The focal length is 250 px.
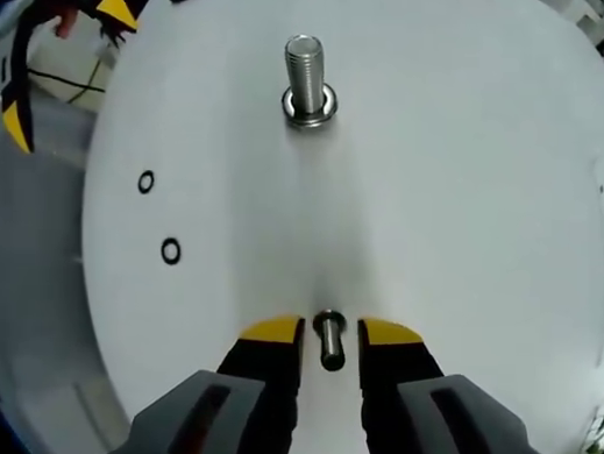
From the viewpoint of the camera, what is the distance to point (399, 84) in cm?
15.8

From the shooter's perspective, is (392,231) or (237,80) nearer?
(392,231)

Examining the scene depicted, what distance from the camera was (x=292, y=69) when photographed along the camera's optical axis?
0.348 ft

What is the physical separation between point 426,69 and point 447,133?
65 mm

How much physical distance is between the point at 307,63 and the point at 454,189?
0.408 ft

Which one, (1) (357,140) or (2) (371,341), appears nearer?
(2) (371,341)

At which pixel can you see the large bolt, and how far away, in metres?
[304,66], 0.101 metres

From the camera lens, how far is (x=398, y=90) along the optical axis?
15.7 cm

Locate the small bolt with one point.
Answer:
(328,342)

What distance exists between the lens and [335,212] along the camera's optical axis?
0.151m

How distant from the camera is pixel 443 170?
14.7 cm

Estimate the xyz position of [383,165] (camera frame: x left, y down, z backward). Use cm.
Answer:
(-5.3, -4.0, -15.2)

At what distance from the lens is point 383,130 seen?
154mm

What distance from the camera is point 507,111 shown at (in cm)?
14.7

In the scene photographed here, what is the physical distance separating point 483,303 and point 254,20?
1.046 feet

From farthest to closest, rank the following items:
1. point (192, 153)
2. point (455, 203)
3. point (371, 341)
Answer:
point (192, 153) > point (455, 203) > point (371, 341)

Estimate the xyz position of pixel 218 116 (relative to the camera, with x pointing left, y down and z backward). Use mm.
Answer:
(65, -82, -167)

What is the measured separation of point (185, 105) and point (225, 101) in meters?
0.038

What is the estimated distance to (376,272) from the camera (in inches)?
5.69
